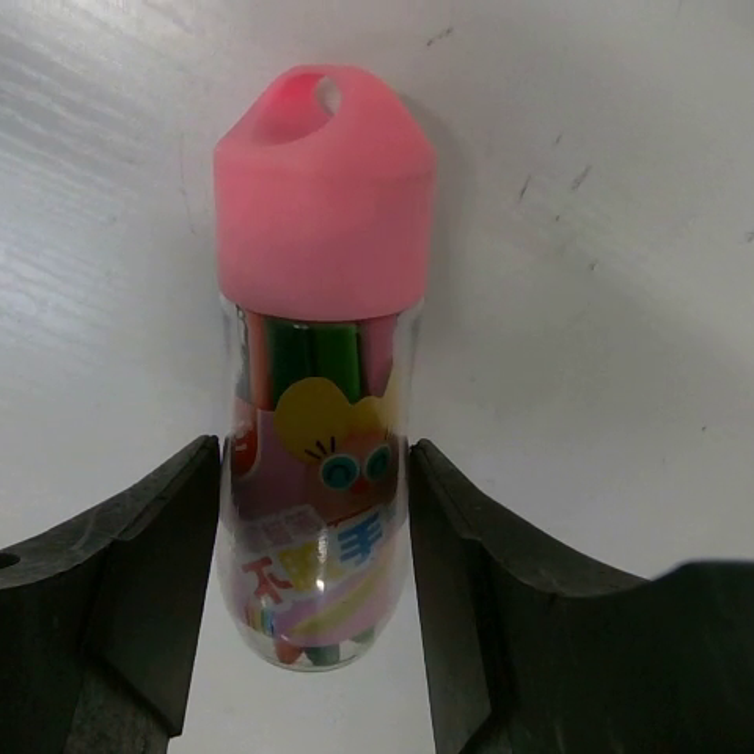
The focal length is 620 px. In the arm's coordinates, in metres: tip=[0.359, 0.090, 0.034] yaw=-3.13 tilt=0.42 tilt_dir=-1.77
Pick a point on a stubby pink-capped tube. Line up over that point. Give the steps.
Stubby pink-capped tube: pixel (325, 189)
Spot straight below the gripper: (313, 451)
Offset right in the picture ≈ 0.002 m
Offset up in the picture ≈ 0.066 m
Picture right, in the arm's axes = (cos(yaw), sin(yaw)) = (cos(-3.13), sin(-3.13)) = (-1.000, -0.012)
Picture up, in the arm's axes = (-sin(yaw), cos(yaw)) = (0.012, -1.000)
Move = offset right · picture right + offset up · picture up = 0.002 · (-1.000, -0.012) + 0.066 · (0.012, -1.000) = (-0.001, -0.066) m
Goal = tip + move = (0.359, 0.090) + (-0.001, -0.066) = (0.358, 0.024) m
Distance to move = √((-0.001)² + (-0.066)²) = 0.066 m
Lined up before moving (within 0.02 m)? 0.066 ≥ 0.02, so no
